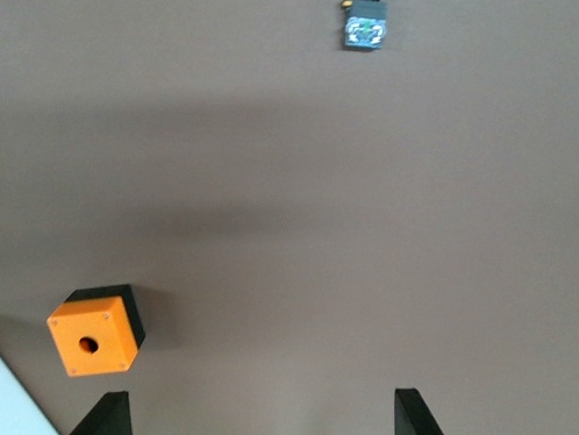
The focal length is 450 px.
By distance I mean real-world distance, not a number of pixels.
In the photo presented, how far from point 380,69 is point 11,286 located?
48.8 centimetres

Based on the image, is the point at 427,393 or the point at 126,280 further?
the point at 427,393

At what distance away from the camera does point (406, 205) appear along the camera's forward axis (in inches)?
19.29

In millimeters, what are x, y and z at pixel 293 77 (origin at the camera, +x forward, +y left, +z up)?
(448, -4, 138)

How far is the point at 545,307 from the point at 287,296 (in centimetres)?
30.9

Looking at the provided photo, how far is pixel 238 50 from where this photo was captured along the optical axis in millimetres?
441

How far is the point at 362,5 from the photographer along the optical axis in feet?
1.31

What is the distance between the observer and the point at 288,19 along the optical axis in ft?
1.41

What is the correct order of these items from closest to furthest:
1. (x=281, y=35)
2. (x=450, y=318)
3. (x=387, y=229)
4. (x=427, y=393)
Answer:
(x=281, y=35), (x=387, y=229), (x=450, y=318), (x=427, y=393)

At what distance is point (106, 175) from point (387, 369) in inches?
16.03

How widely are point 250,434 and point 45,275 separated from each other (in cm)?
33.6

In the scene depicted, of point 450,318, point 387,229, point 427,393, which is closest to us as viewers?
point 387,229

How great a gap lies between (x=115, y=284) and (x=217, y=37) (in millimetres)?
301

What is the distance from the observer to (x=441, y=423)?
591 mm

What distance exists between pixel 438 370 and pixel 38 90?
1.830 feet

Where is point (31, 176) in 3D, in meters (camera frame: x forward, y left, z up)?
(0.487, 0.278, 0.044)

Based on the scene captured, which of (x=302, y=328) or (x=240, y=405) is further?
(x=240, y=405)

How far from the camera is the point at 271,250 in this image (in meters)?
0.51

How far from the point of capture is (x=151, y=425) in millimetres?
601

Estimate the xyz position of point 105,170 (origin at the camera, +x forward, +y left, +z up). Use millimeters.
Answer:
(483, 197, 50)

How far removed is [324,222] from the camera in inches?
19.62

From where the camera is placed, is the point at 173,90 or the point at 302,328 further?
the point at 302,328

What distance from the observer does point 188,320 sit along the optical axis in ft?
1.78
